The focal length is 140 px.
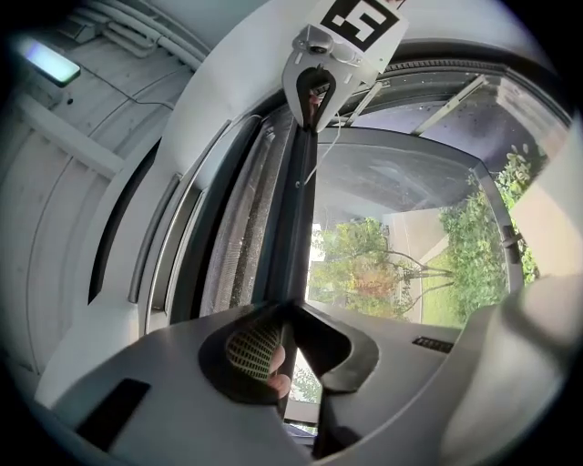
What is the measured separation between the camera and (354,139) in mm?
340

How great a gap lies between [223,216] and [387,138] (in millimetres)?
482

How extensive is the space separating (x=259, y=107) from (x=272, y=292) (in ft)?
1.62

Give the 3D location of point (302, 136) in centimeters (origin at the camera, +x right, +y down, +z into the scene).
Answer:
(1.7, -12.8, 15.8)

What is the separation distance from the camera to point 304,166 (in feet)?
0.46

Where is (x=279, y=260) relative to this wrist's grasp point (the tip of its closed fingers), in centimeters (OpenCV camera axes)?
(-1.7, -3.0, 0.5)

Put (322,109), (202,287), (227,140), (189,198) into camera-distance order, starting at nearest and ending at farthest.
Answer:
1. (322,109)
2. (202,287)
3. (227,140)
4. (189,198)

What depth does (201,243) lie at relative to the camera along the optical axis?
0.19 m

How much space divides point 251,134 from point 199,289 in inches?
14.40

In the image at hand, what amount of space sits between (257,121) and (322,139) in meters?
0.20

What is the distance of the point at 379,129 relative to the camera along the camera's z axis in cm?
30.2

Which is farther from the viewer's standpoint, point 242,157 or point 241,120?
point 241,120

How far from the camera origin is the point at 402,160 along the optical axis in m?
0.34

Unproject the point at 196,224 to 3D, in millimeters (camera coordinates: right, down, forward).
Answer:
(-151, -15, 198)

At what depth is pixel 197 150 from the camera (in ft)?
1.66

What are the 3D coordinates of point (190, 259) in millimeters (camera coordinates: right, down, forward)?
(-148, 40, 179)

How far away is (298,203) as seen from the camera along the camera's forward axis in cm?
12.8

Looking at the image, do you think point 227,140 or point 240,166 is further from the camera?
point 227,140

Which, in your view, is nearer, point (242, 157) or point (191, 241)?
point (191, 241)

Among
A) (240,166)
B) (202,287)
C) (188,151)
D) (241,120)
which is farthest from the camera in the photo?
(188,151)

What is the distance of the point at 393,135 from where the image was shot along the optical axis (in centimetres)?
29.4

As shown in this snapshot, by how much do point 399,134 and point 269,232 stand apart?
476mm

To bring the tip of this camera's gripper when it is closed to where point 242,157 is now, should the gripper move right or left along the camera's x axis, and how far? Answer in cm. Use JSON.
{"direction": "left", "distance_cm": 10.8}

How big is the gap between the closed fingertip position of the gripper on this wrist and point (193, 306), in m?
0.16

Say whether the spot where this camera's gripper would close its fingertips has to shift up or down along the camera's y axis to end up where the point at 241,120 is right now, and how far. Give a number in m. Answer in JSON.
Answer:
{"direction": "up", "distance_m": 0.422}

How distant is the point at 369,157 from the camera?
36.6 cm

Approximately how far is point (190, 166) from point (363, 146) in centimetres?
79.1
